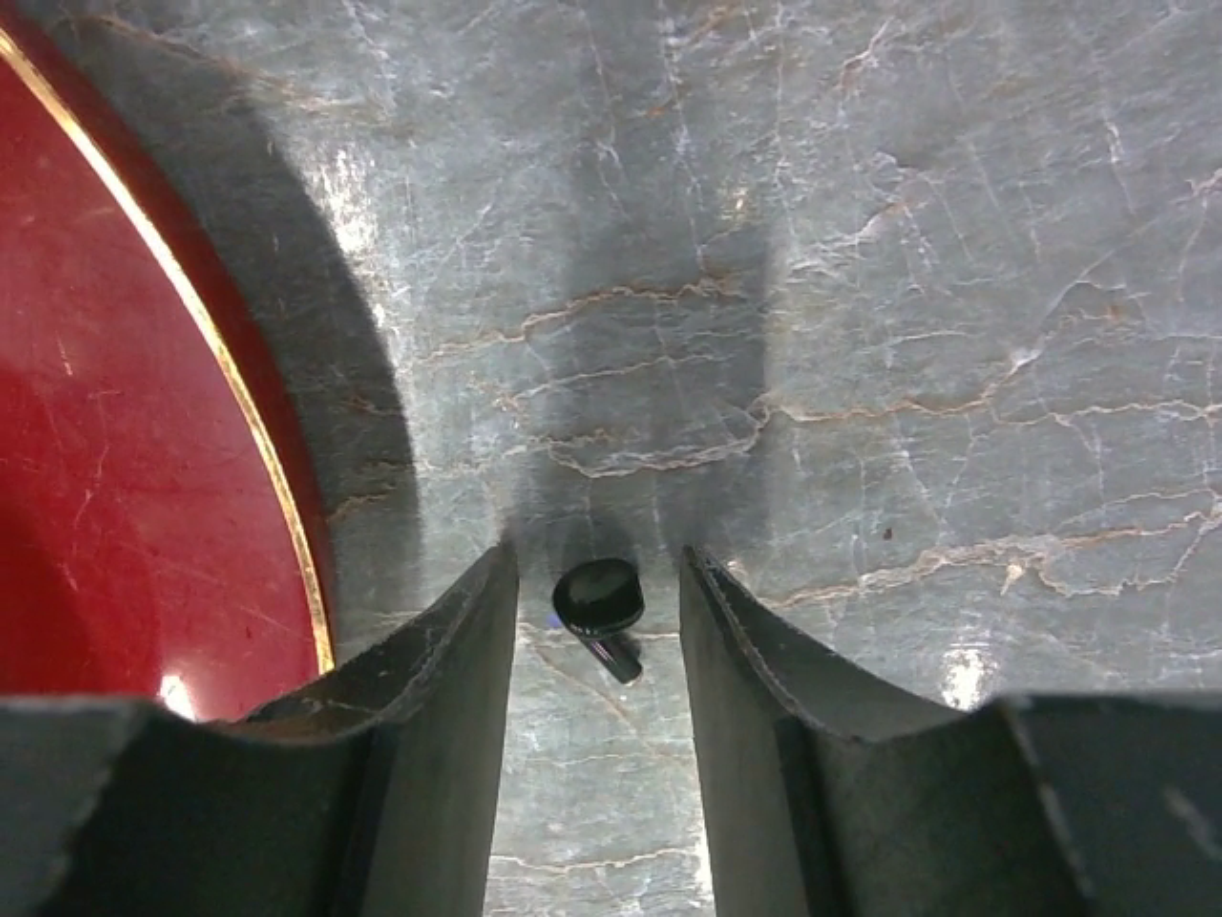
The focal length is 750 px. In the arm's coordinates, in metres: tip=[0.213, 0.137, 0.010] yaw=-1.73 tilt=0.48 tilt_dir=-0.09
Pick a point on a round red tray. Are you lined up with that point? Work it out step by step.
Round red tray: pixel (163, 539)
Going straight down, the gripper lands at: (597, 564)
Gap right in the image: about -0.087 m
Gap up in the image: about 0.005 m
Image right, in the arm's axes = (cos(yaw), sin(yaw)) = (cos(-1.73), sin(-1.73)) = (-0.159, -0.987)
Image up, in the arm's axes = (-sin(yaw), cos(yaw)) = (0.987, -0.159)
Move = gap right * image right + gap up * image up = -0.087 * (-0.159, -0.987) + 0.005 * (0.987, -0.159) = (0.019, 0.085) m
Goal = tip + move = (0.213, 0.137) + (0.019, 0.085) = (0.232, 0.222) m
Distance to move = sqrt(0.019^2 + 0.085^2) = 0.087 m
Lined up (within 0.02 m)? 0.087 >= 0.02, so no
